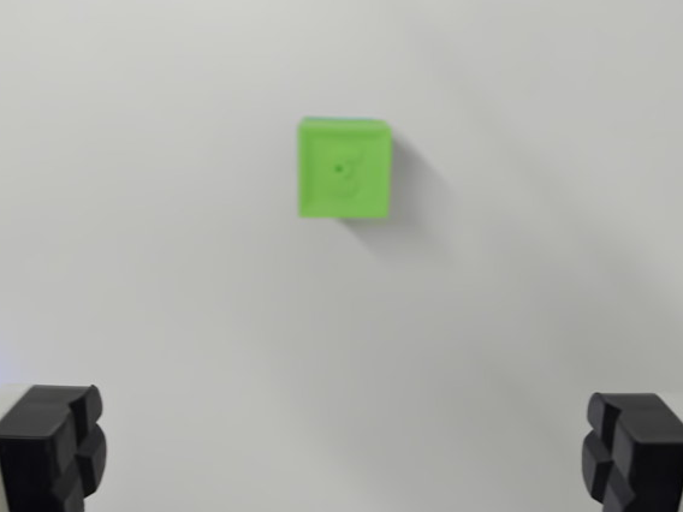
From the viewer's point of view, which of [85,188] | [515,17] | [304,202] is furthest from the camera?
[85,188]

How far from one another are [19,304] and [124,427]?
0.13 meters

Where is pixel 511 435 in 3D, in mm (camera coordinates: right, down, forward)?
(146, 154, 522)

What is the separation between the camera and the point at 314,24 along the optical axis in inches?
16.86

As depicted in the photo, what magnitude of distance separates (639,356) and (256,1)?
1.334 ft

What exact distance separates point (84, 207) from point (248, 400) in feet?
0.66

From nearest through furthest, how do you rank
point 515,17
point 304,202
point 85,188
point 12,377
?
point 304,202 → point 515,17 → point 85,188 → point 12,377

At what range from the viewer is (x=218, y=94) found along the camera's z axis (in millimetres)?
443

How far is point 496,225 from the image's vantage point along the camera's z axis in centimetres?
46.9

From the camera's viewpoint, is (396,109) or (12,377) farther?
(12,377)

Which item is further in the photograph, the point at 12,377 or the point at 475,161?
the point at 12,377

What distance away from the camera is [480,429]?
521mm

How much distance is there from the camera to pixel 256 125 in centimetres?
44.9

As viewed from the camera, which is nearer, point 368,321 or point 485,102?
point 485,102

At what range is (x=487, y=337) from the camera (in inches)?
19.52

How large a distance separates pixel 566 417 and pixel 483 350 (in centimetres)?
9.7

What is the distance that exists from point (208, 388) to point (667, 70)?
43.0 cm

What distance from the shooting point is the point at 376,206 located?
1.183ft

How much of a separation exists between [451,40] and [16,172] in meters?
0.33

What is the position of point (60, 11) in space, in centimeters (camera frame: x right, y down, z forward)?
(-19.4, -17.0, 42.8)

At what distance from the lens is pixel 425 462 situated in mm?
530

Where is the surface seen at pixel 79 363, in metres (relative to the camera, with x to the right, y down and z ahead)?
(-0.212, 0.087, 0.505)

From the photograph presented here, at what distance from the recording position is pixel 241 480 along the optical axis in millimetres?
536
